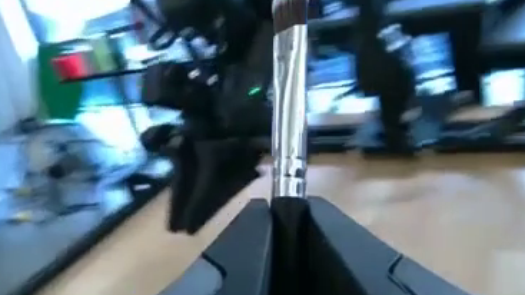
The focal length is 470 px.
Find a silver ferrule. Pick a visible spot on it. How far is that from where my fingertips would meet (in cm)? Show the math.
Where the fingertips would meet: pixel (274, 224), depth ≈ 11.0 cm
Silver ferrule: pixel (289, 45), depth ≈ 10.4 cm
Forward = object depth - fingertip depth = 10.4 - 11.0 = -0.6 cm
Right of the fingertips ≈ 0.3 cm
Down from the fingertips ≈ -4.1 cm
Distance = √(forward² + right² + down²) = √((-0.6)² + 0.3² + (-4.1)²) = 4.2 cm
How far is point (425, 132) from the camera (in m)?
0.708
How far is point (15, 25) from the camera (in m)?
4.147
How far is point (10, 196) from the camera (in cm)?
342.5
